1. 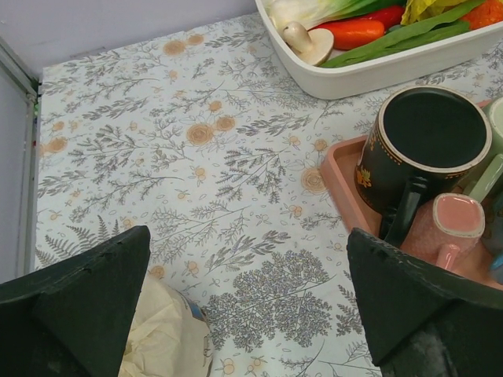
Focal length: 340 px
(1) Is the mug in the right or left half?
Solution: right
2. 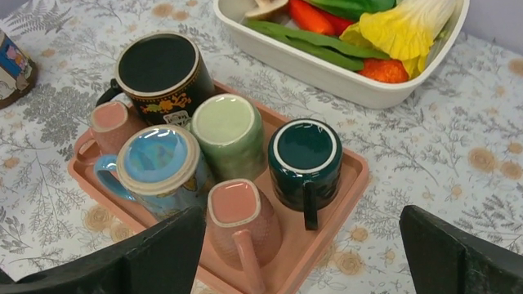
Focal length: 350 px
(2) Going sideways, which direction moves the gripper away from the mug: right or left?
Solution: right
